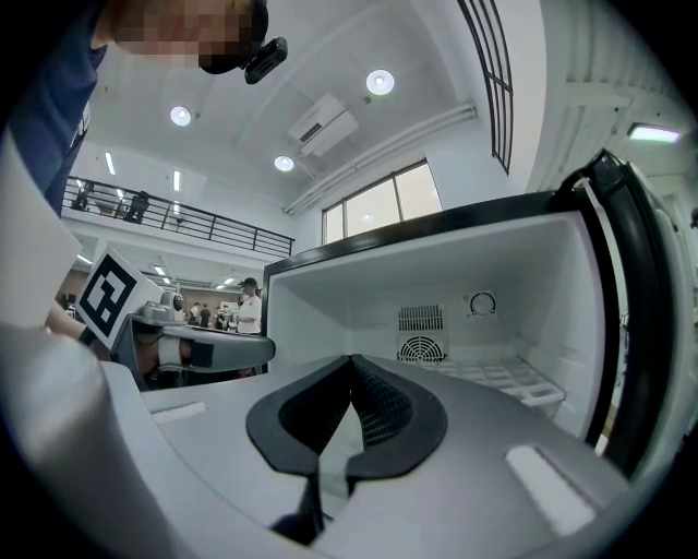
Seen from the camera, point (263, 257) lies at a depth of fourteen feet.
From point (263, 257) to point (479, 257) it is seventeen feet.
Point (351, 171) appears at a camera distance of twelve feet.
